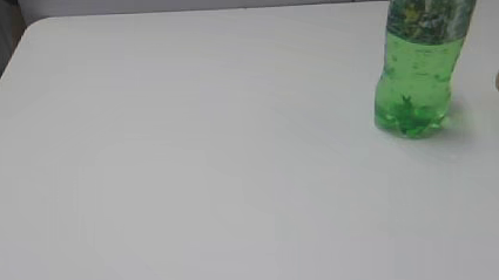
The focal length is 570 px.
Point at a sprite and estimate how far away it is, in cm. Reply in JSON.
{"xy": [424, 46], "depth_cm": 40.4}
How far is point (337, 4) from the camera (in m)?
0.625
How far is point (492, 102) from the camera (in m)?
0.496
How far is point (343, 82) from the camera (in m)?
0.525
